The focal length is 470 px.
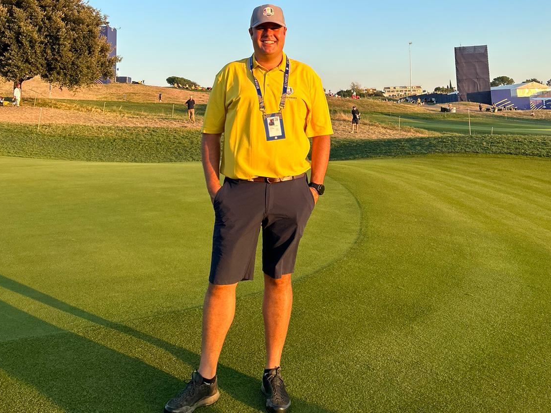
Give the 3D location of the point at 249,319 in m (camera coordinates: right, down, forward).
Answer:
(-0.20, 0.84, 3.48)

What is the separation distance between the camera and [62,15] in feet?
94.2

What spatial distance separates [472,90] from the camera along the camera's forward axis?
54.5m

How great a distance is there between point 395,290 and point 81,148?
20582 millimetres

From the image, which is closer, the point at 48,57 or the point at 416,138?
the point at 416,138

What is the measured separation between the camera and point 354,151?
20419 mm

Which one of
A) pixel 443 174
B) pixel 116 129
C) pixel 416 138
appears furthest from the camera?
pixel 116 129

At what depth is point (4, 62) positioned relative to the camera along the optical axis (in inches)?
1075

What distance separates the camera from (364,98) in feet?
253

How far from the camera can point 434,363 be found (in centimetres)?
290

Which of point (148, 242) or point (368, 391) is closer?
point (368, 391)

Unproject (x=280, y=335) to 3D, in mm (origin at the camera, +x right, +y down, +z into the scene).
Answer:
(30, 755, 2740)

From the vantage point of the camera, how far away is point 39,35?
27760 millimetres

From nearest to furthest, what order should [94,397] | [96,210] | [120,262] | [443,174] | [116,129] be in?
[94,397] < [120,262] < [96,210] < [443,174] < [116,129]

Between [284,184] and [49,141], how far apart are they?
22.6 metres

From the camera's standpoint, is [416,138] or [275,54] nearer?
[275,54]

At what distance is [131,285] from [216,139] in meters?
1.88

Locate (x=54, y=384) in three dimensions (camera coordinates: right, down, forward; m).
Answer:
(-1.22, 0.98, 2.58)

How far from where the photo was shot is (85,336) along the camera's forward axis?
10.3 ft

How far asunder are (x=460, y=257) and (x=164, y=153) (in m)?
18.2

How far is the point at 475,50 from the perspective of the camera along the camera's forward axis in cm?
5158

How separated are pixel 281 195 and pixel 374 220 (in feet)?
13.9

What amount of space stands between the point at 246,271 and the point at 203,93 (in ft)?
218
